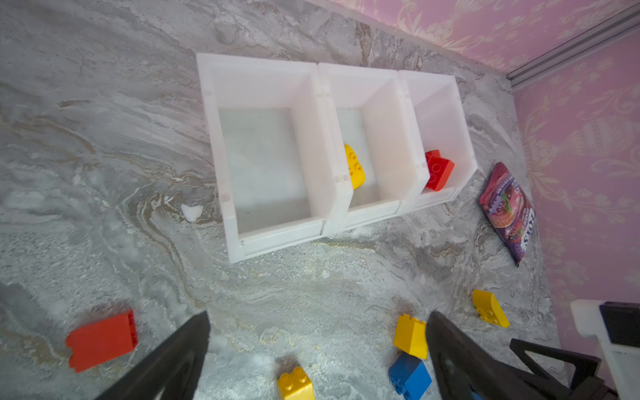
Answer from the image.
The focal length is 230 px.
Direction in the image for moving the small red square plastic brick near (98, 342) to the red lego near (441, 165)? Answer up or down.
up
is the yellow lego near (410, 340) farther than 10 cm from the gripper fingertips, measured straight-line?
Yep.
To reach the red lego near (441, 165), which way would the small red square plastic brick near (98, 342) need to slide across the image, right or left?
right
